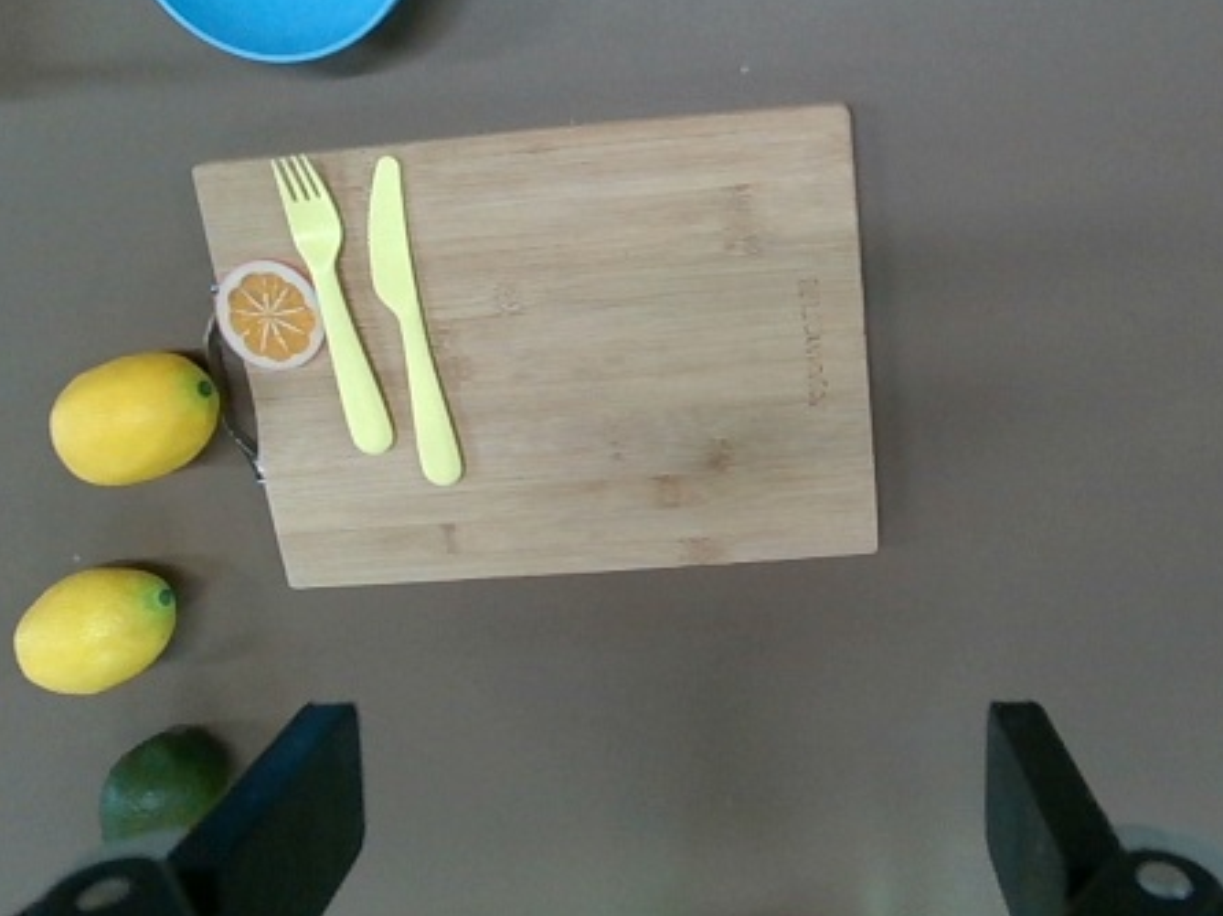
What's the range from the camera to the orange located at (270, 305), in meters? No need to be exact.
approximately 0.55 m
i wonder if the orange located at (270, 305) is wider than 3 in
nope
